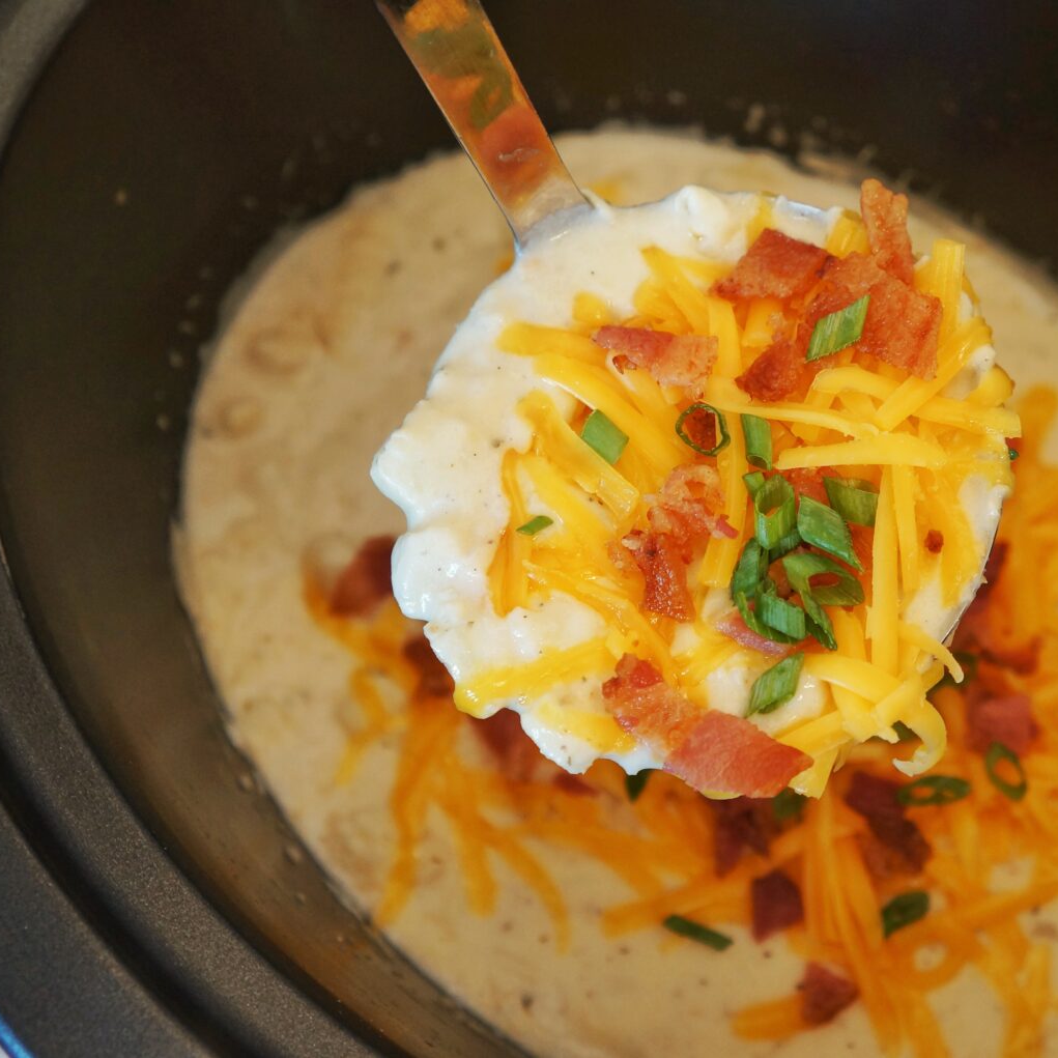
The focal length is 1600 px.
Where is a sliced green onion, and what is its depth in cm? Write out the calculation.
Position in the image: (754, 589)
Edge pixels: (744, 544), (767, 638)
Apparent span = √((767 - 744)² + (638 - 544)²) = 97 px
Real span ≈ 1.4 cm
Distance = focal length × real span / apparent span = 1600 × 1.4 / 97 = 23.1 cm
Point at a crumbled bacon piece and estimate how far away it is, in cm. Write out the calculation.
Position in the image: (699, 736)
Edge pixels: (606, 683), (785, 787)
Apparent span = √((785 - 606)² + (787 - 683)²) = 207 px
Real span ≈ 3.0 cm
Distance = focal length × real span / apparent span = 1600 × 3.0 / 207 = 23.2 cm
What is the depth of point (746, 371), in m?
0.244
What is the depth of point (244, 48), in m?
0.289
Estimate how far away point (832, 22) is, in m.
0.311
